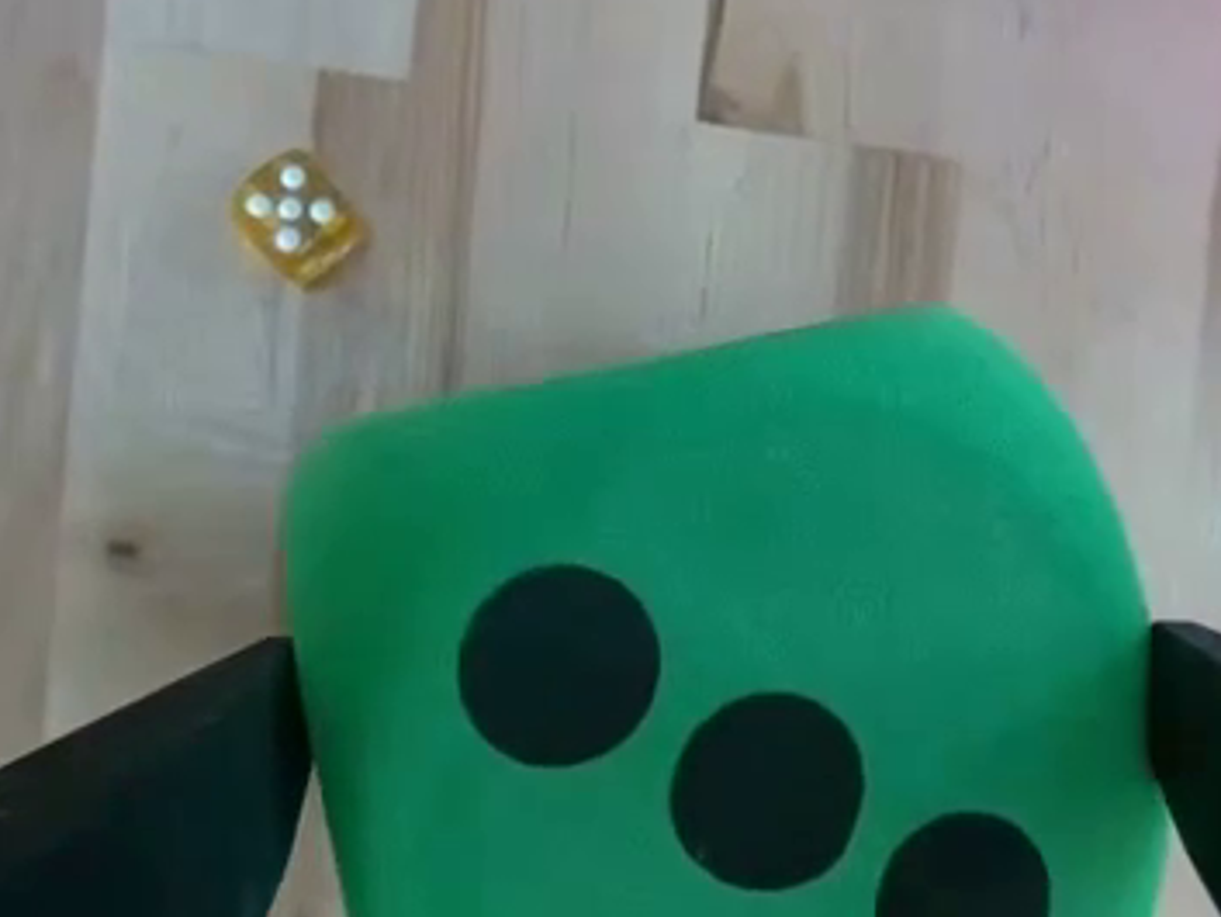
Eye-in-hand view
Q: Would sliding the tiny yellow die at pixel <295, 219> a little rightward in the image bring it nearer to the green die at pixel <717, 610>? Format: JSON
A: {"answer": "yes"}
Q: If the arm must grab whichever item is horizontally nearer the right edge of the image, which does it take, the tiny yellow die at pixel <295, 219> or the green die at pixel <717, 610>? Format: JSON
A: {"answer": "the green die"}
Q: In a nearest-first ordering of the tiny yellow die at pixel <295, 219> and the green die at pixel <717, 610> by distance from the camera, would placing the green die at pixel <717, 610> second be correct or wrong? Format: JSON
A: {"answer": "wrong"}
